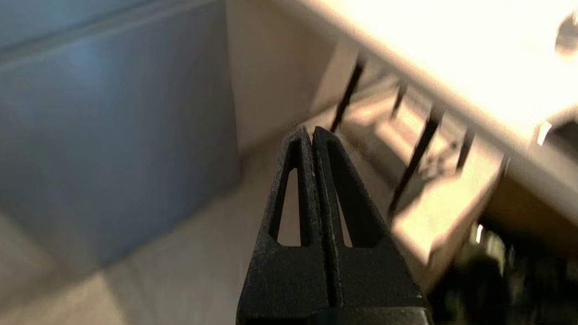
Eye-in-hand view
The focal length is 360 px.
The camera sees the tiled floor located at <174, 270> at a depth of 1231 mm.
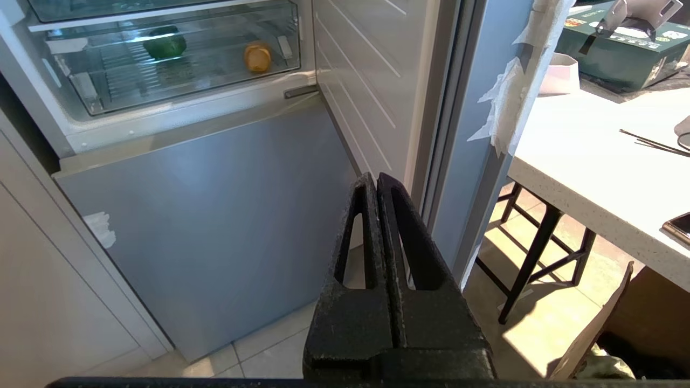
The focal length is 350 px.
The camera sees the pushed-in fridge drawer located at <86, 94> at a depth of 661 mm.
